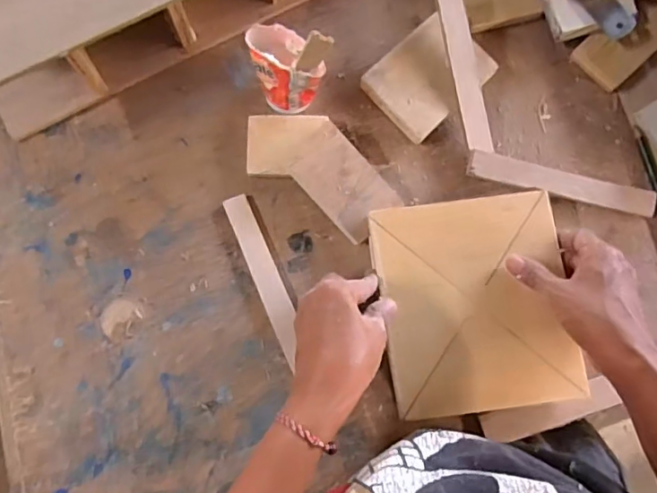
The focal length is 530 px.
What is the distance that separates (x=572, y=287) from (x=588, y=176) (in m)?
0.148

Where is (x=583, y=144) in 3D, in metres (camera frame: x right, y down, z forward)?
(0.229, -0.092, 0.476)

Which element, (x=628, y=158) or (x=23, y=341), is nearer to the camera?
(x=23, y=341)

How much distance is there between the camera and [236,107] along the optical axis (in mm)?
468

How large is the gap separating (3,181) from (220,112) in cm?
19.0

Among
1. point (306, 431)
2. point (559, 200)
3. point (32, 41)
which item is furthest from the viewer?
point (559, 200)

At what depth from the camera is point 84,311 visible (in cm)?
42.8

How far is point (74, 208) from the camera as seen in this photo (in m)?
0.442

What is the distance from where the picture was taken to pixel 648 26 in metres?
0.489

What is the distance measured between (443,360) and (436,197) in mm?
141

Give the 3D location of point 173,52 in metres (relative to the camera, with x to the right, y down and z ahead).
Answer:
(-0.137, -0.171, 0.465)

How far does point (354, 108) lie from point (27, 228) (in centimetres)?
29.5

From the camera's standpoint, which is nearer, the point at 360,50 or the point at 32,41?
the point at 32,41

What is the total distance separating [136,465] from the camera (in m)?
0.410

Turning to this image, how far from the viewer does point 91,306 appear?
42.8 cm

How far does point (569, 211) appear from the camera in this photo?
0.464 meters

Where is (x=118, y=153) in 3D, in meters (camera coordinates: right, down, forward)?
(-0.180, -0.080, 0.453)

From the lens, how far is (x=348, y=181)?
0.440m

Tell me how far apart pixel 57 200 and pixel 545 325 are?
1.340ft

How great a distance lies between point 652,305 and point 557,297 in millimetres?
138

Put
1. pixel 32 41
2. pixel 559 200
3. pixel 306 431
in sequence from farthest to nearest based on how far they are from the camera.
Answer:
pixel 559 200 > pixel 32 41 > pixel 306 431

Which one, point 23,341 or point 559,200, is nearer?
point 23,341

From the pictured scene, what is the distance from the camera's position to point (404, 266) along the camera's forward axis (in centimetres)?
42.0
